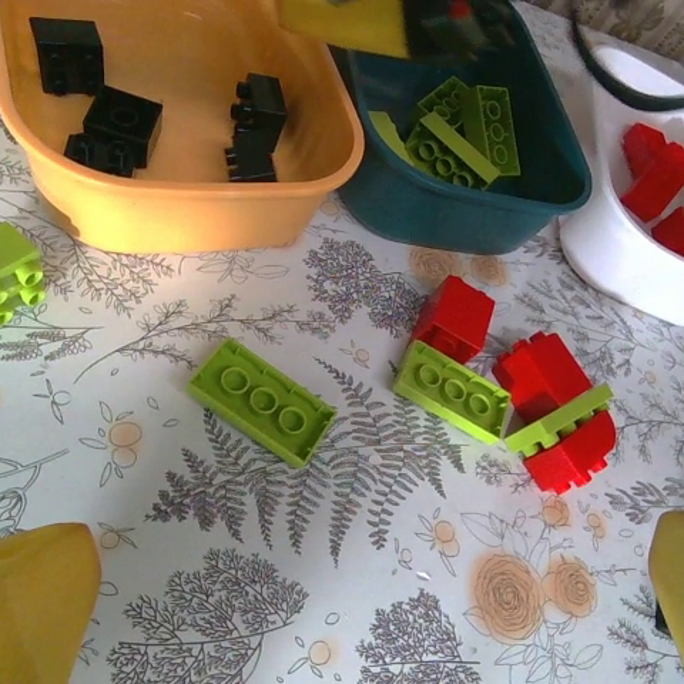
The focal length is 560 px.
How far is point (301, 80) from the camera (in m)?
0.33
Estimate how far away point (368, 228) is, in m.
0.35
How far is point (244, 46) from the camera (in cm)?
37.4
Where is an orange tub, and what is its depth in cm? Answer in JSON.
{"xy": [181, 53], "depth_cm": 35.4}
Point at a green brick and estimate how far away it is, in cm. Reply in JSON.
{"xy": [432, 381], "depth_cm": 30.2}
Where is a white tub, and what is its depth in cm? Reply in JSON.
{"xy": [612, 250], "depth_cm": 37.1}
